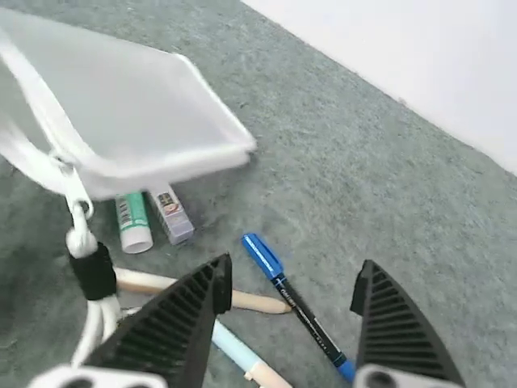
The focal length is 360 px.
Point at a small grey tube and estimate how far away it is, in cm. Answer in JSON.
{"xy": [171, 213], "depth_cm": 27.1}
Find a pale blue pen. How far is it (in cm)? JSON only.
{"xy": [241, 360], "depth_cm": 23.7}
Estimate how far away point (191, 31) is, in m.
0.428
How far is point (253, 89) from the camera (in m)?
0.398
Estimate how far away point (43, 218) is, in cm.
25.6
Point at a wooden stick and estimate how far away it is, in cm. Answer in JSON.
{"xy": [257, 301], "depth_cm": 26.1}
